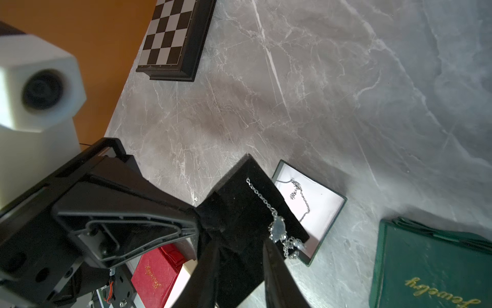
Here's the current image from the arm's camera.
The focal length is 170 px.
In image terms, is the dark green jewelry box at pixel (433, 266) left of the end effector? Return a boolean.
False
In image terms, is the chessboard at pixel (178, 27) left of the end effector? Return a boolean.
True
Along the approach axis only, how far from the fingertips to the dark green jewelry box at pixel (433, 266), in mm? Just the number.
33
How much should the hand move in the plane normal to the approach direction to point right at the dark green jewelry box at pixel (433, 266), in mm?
right by 170; down by 67
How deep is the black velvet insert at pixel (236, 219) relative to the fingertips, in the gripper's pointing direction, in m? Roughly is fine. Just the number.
0.02
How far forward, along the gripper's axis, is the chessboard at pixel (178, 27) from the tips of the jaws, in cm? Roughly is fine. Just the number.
36
